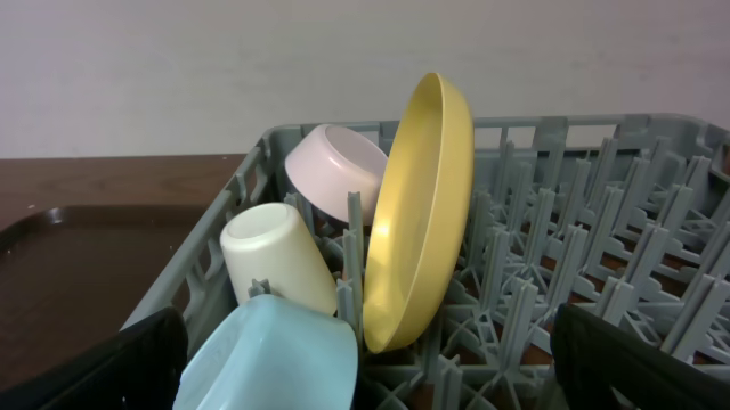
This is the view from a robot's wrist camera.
* **the dark brown rectangular serving tray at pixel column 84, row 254 lateral offset from the gripper axis (cm; positive means right):** -30.6
* **forward distance from the fingertips along the gripper's pointing direction to the dark brown rectangular serving tray (cm):** 26.9
